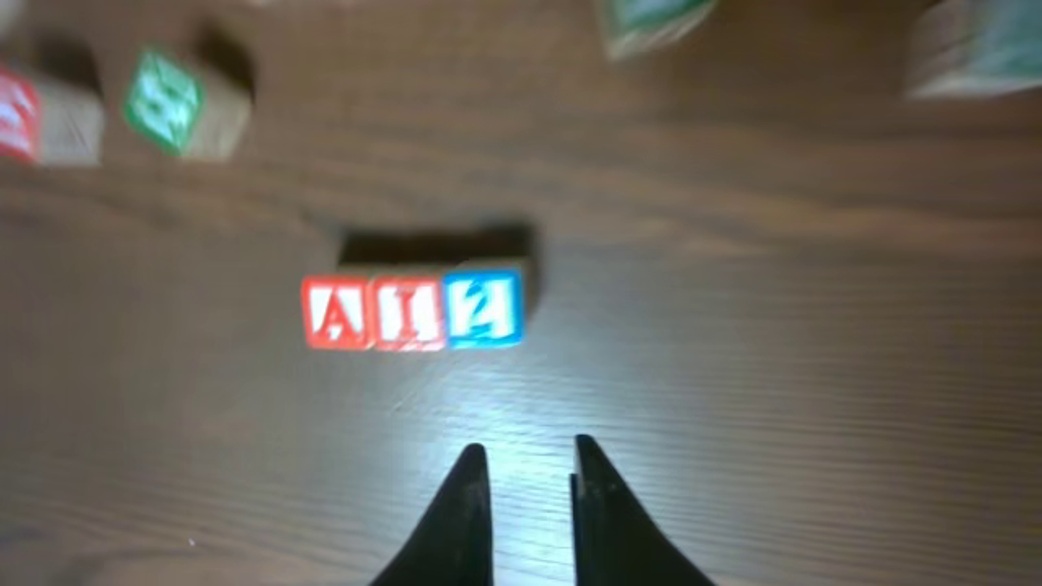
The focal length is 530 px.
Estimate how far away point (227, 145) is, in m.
0.234
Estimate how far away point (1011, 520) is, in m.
0.221
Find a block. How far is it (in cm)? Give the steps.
Pixel: (186, 108)
Endpoints: (172, 154), (201, 66)
Span in the image = √((201 - 172)² + (154 - 66)²) = 93 px
Physical span ≈ 3.9 cm
Distance = focal length · physical span / span in the image = 530 · 3.9 / 93 = 22.2 cm
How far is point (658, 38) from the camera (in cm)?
19.8
